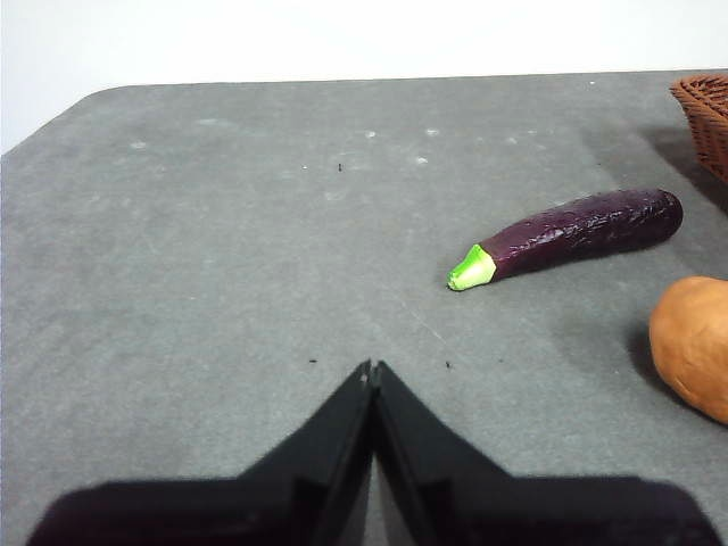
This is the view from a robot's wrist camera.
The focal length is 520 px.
Q: by how far is the wicker basket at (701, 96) above or below the gripper axis in the wrist cam image
A: Up 6.0 cm
Q: What is the Euclidean distance from the gripper fingertips to the eggplant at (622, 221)?
A: 26.4 cm
Q: What is the remaining forward travel for the fingers to reach the wicker basket?
A: 32.9 cm
Q: Give the horizontal offset in the image from the fingertips to the wicker basket.
A: Right 26.6 cm
